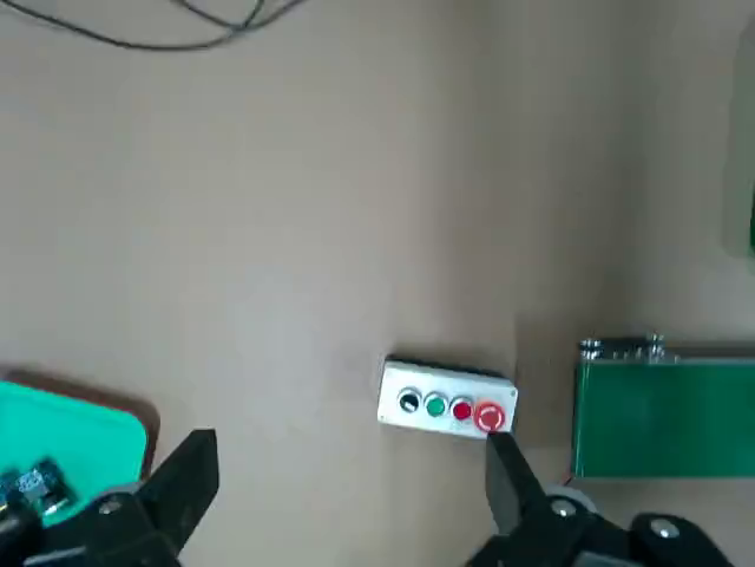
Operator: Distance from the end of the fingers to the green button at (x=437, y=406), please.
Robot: 43.0 centimetres
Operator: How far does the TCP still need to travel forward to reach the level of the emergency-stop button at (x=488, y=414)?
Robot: 38.9 centimetres
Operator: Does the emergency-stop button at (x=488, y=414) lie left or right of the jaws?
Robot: right
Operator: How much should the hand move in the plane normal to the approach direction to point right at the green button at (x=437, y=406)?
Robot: right by 7.3 centimetres and down by 14.6 centimetres
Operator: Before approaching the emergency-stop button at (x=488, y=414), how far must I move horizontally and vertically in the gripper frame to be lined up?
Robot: right by 13.6 centimetres and down by 15.1 centimetres
